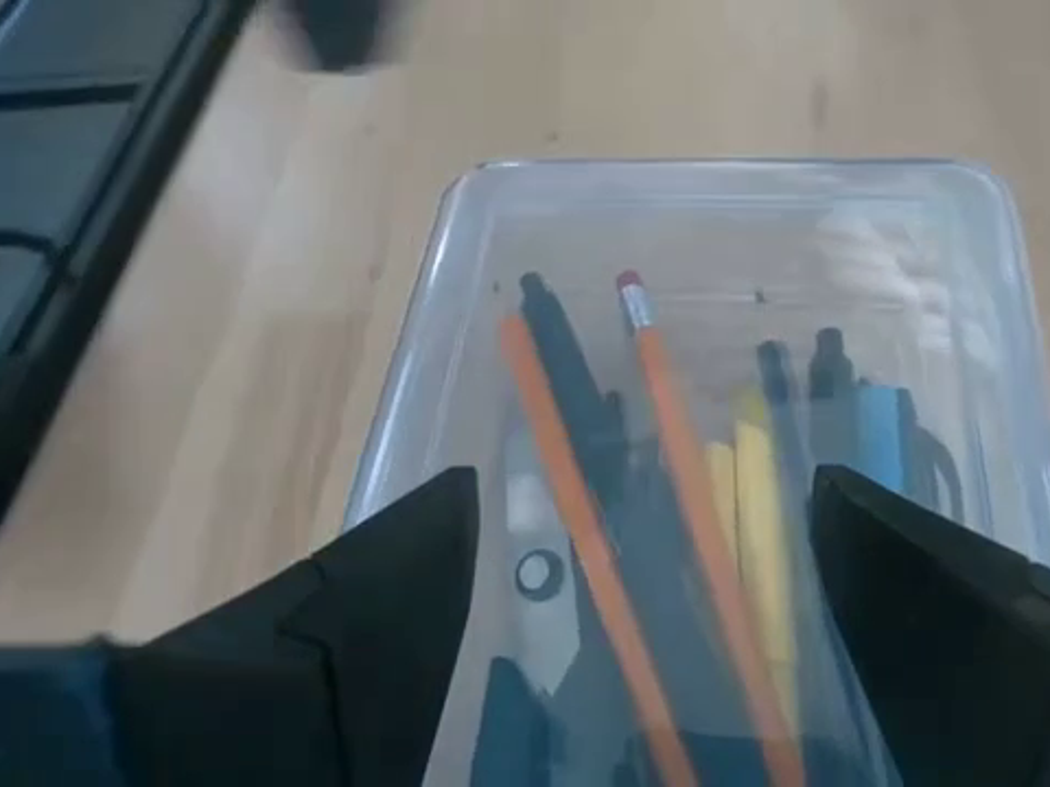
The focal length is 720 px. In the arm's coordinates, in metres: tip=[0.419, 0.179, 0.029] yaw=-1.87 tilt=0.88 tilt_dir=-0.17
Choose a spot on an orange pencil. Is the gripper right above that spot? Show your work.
Orange pencil: pixel (668, 403)
Where the gripper would land: (667, 572)
Error right in the image ≈ 0.002 m
Error up in the image ≈ 0.037 m
Image right, in the arm's axes = (cos(yaw), sin(yaw)) = (cos(-1.87), sin(-1.87)) = (-0.295, -0.956)
Image up, in the arm's axes = (-sin(yaw), cos(yaw)) = (0.956, -0.295)
Move = error right * image right + error up * image up = 0.002 * (-0.295, -0.956) + 0.037 * (0.956, -0.295) = (0.035, -0.013) m
Target = tip + move = (0.419, 0.179) + (0.035, -0.013) = (0.454, 0.166) m
Length of the move = sqrt(0.035^2 + (-0.013)^2) = 0.037 m
Lined up (within 0.02 m)? 0.037 >= 0.02, so no
